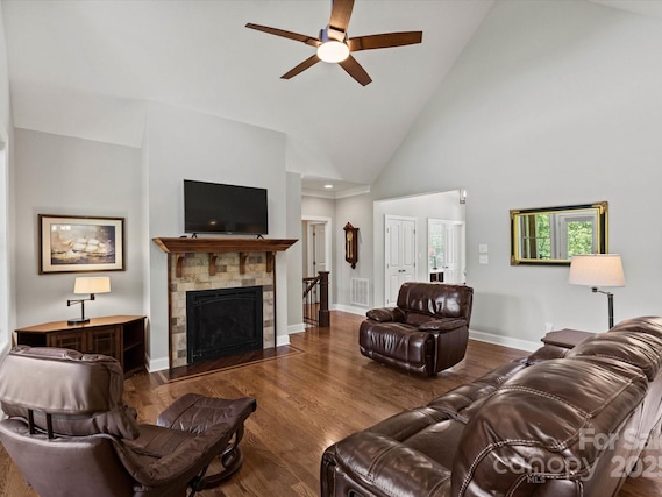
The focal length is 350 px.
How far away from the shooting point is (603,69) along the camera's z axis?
4.24m

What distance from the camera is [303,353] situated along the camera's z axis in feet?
15.8

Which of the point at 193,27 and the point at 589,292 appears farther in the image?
the point at 589,292

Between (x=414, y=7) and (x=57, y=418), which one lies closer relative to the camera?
(x=57, y=418)

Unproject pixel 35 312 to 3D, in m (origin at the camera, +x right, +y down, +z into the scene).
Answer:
(-3.44, 0.74, 4.07)

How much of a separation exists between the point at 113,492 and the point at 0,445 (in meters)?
2.11

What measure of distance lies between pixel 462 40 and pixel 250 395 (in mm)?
5584

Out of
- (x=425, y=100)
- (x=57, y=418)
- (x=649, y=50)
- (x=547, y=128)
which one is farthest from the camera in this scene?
(x=425, y=100)

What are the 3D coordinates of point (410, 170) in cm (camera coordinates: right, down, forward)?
(144, -142, 646)

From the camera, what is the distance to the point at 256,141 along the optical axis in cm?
504

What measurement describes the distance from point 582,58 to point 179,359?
20.2 ft

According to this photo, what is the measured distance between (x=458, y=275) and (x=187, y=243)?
24.3 ft

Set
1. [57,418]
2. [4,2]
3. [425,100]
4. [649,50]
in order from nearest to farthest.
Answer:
1. [57,418]
2. [4,2]
3. [649,50]
4. [425,100]

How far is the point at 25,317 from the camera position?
401 centimetres

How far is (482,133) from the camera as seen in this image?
5.38 m

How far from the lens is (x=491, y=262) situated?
210 inches

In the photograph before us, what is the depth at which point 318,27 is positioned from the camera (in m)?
4.06

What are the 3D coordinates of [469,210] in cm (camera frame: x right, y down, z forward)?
(218, -61, 560)

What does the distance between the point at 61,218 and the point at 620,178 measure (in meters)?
6.61

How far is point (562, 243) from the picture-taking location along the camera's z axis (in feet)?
15.2

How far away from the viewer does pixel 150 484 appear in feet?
4.53

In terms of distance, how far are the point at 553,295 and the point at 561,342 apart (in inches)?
63.1

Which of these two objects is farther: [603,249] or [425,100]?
[425,100]
